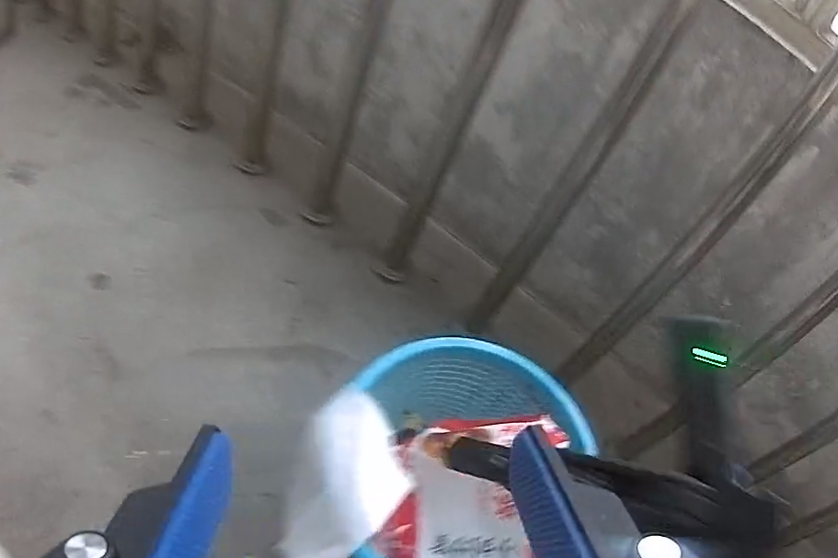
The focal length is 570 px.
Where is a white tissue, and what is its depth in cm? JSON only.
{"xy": [350, 482], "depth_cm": 40.8}
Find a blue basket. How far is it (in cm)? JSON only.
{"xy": [437, 379], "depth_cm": 54.0}
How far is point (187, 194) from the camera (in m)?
0.814
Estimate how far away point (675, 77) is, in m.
0.530
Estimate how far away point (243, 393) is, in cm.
65.6
